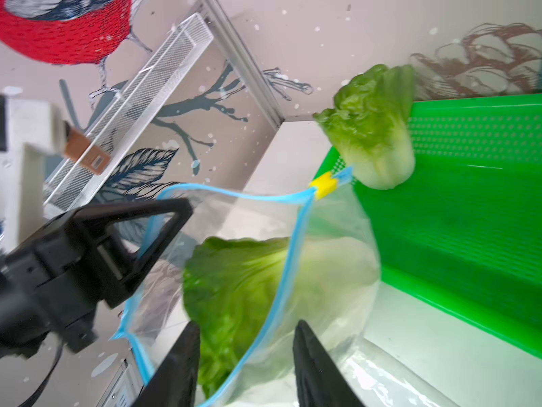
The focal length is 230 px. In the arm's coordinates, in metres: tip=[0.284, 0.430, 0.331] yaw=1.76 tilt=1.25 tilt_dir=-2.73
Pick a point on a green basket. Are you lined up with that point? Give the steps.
Green basket: at (470, 225)
Spot straight below the gripper: (383, 391)
Offset right in the picture ≈ 0.176 m
Offset up in the picture ≈ 0.169 m
Picture right, in the arm's axes = (cos(yaw), sin(yaw)) = (cos(1.76), sin(1.76)) = (-0.188, 0.982)
Picture up, in the arm's axes = (-sin(yaw), cos(yaw)) = (-0.982, -0.188)
Move = offset right × picture right + offset up × picture up = 0.176 × (-0.188, 0.982) + 0.169 × (-0.982, -0.188) = (-0.199, 0.141) m
Goal = tip + move = (0.284, 0.430) + (-0.199, 0.141) = (0.085, 0.571) m
Length of the move = √((-0.199)² + 0.141²) = 0.244 m
Lined up (within 0.02 m)? 0.244 ≥ 0.02, so no
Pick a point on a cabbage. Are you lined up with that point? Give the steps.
Cabbage: at (363, 126)
Spot straight below the gripper: (383, 391)
Offset right in the picture ≈ 0.098 m (as if seen from straight overhead; perspective puts the point's pixel left of the landing spot)
Offset up in the picture ≈ 0.270 m
Picture right, in the arm's axes = (cos(yaw), sin(yaw)) = (cos(1.76), sin(1.76)) = (-0.188, 0.982)
Picture up, in the arm's axes = (-sin(yaw), cos(yaw)) = (-0.982, -0.188)
Move = offset right × picture right + offset up × picture up = 0.098 × (-0.188, 0.982) + 0.270 × (-0.982, -0.188) = (-0.284, 0.045) m
Goal = tip + move = (0.284, 0.430) + (-0.284, 0.045) = (0.000, 0.475) m
Length of the move = √((-0.284)² + 0.045²) = 0.288 m
Lined up (within 0.02 m)? 0.288 ≥ 0.02, so no
